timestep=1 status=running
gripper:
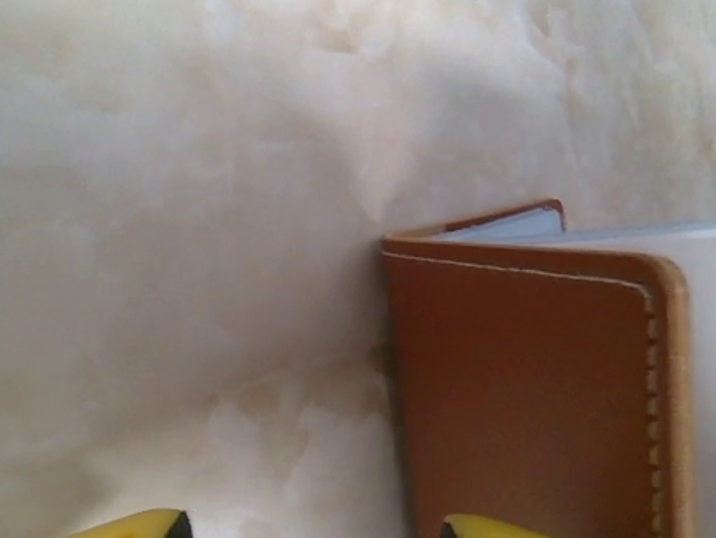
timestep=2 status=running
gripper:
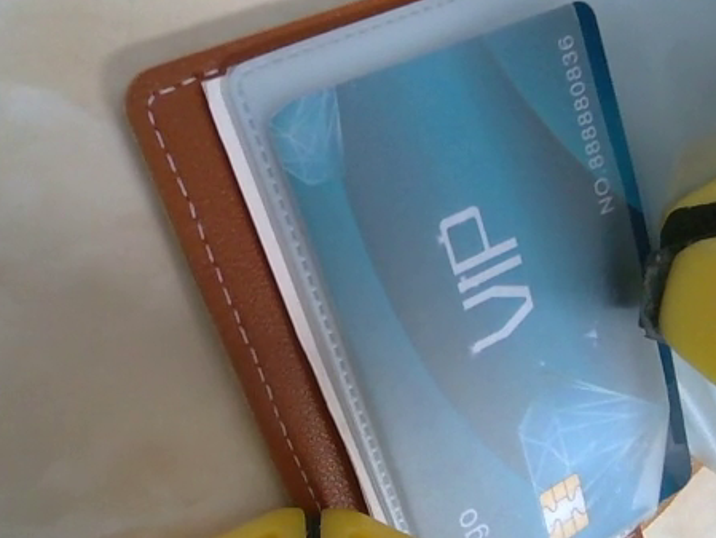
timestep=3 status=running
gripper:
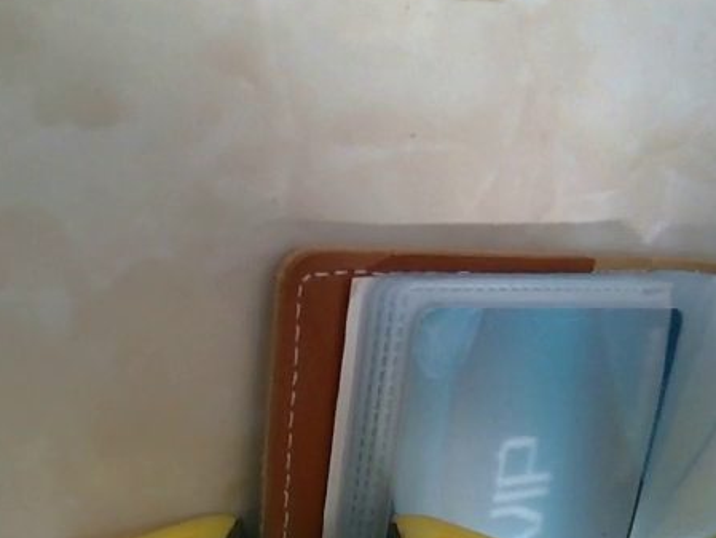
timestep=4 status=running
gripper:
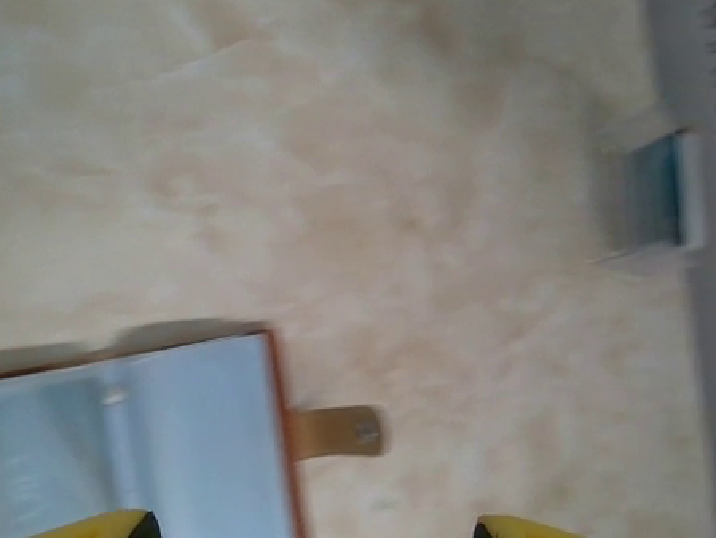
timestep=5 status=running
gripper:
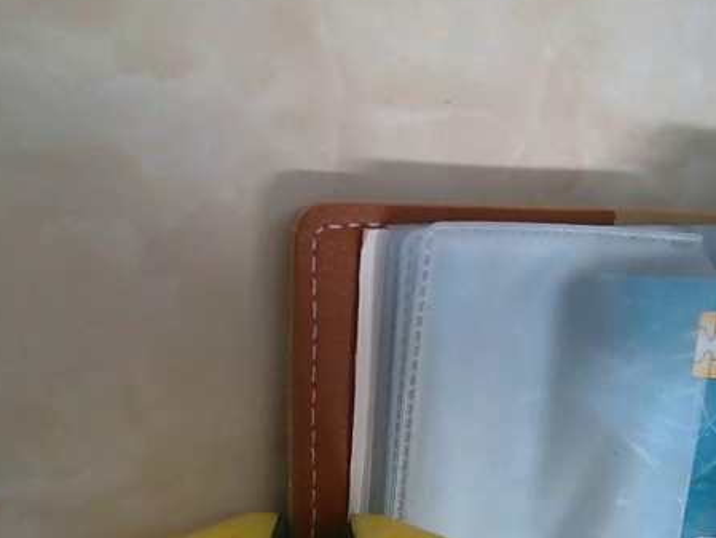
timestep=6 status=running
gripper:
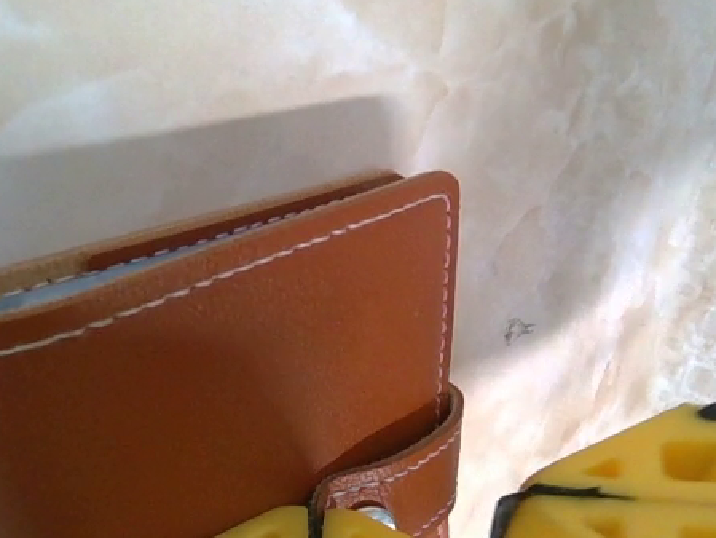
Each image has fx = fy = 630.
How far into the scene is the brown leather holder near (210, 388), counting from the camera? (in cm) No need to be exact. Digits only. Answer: 7
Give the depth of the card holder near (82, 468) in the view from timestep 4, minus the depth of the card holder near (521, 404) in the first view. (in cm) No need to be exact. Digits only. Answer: 10
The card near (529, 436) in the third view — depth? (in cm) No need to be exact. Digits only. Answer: 10
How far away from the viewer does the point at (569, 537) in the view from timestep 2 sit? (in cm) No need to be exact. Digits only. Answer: 10
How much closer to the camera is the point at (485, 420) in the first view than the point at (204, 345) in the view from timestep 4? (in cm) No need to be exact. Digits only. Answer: 13
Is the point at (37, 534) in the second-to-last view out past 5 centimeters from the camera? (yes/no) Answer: yes
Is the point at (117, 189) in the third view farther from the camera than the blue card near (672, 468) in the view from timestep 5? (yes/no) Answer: no
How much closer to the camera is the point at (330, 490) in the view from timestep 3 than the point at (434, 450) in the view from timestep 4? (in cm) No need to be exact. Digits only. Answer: 26
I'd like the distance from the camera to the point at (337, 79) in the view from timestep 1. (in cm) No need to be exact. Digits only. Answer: 13
